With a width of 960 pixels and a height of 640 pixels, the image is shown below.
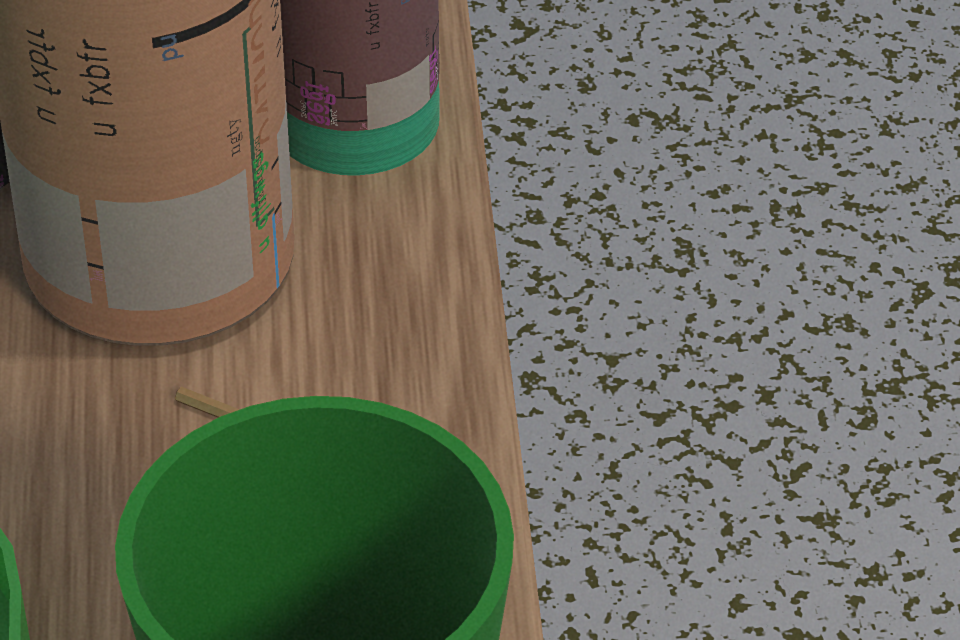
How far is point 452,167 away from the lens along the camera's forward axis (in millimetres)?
743

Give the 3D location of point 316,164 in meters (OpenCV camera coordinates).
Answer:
(-0.041, -0.039, 0.741)

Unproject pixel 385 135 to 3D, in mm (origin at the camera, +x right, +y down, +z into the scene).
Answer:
(-24, -46, 733)

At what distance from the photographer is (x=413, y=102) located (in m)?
0.732

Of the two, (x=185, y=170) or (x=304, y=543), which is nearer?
(x=304, y=543)

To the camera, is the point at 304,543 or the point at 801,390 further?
the point at 801,390

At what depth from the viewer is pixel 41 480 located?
668 millimetres

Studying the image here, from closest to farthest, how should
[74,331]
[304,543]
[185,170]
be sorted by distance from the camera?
[304,543] < [185,170] < [74,331]

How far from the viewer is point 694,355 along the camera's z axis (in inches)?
75.02

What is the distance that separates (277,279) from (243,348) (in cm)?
1.9

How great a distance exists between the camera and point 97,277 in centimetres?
67.9

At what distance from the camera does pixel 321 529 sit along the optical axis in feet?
1.841

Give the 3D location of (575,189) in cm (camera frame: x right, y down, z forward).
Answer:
(6.6, -9.0, 201.7)

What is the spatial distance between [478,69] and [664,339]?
0.975 feet

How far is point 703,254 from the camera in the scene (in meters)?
1.972

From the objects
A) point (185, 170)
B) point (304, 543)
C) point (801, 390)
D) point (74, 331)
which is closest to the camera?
point (304, 543)

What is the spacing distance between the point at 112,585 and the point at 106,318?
0.072 m

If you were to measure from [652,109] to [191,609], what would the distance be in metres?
1.546

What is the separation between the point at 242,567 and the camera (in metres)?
0.561

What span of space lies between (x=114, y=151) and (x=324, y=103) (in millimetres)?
88

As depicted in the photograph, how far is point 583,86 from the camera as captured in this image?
2.094m

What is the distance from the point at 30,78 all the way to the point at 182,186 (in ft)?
0.139

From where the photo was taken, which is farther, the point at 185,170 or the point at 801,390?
the point at 801,390
